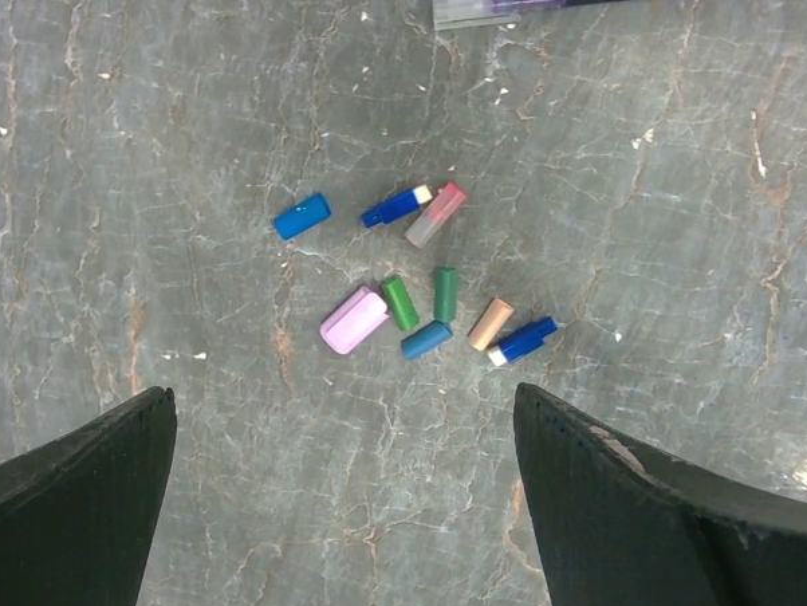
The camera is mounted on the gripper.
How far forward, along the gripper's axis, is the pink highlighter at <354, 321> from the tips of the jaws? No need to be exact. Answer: That'd be 14 centimetres.
